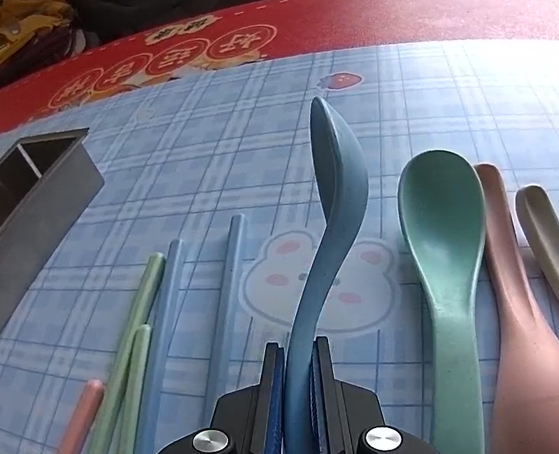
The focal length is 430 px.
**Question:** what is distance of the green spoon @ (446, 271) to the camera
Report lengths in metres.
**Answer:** About 0.148 m.

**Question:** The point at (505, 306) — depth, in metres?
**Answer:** Somewhere near 0.137 m.

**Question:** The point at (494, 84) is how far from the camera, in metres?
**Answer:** Estimated at 0.245 m.

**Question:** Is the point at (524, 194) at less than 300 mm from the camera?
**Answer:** yes

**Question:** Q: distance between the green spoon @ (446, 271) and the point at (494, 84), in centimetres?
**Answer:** They're about 16.5 cm apart.

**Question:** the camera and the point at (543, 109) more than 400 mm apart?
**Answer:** no

